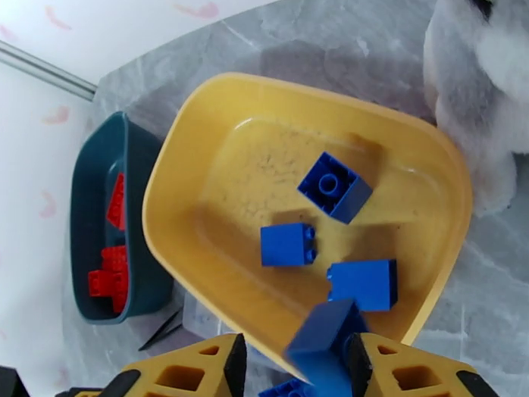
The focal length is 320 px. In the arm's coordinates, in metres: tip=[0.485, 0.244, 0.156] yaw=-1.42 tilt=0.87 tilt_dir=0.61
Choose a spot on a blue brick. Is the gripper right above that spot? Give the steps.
Blue brick: pixel (334, 187)
Going straight down, the gripper lands at: (330, 335)
Gap right in the image ≈ -0.029 m
Gap up in the image ≈ 0.081 m
Image right, in the arm's axes = (cos(yaw), sin(yaw)) = (cos(-1.42), sin(-1.42)) = (0.150, -0.989)
Image up, in the arm's axes = (-sin(yaw), cos(yaw)) = (0.989, 0.150)
Move = gap right × image right + gap up × image up = -0.029 × (0.150, -0.989) + 0.081 × (0.989, 0.150) = (0.076, 0.041) m
New position = tip + move = (0.485, 0.244) + (0.076, 0.041) = (0.561, 0.285) m
Distance to move = √(0.076² + 0.041²) = 0.086 m
Lined up (within 0.02 m)? 0.086 ≥ 0.02, so no
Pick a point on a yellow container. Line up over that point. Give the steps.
Yellow container: pixel (245, 137)
Going straight down, the gripper lands at: (330, 335)
Gap right in the image ≈ -0.127 m
Gap up in the image ≈ 0.152 m
Image right, in the arm's axes = (cos(yaw), sin(yaw)) = (cos(-1.42), sin(-1.42)) = (0.150, -0.989)
Image up, in the arm's axes = (-sin(yaw), cos(yaw)) = (0.989, 0.150)
Move = gap right × image right + gap up × image up = -0.127 × (0.150, -0.989) + 0.152 × (0.989, 0.150) = (0.131, 0.148) m
New position = tip + move = (0.485, 0.244) + (0.131, 0.148) = (0.616, 0.392) m
Distance to move = √(0.131² + 0.148²) = 0.198 m
Lined up to begin with (within 0.02 m)? 0.198 ≥ 0.02, so no
